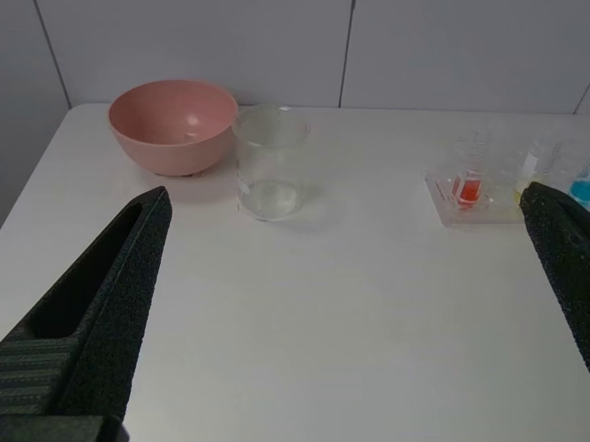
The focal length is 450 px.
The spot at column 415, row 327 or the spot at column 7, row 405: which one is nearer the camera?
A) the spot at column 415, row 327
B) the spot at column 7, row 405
B
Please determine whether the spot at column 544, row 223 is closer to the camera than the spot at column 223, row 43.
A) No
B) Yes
B
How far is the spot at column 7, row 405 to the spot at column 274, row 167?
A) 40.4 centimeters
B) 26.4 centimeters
A
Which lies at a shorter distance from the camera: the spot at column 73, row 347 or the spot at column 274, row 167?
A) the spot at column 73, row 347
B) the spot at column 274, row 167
A
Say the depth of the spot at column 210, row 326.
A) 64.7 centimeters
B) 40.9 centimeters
B
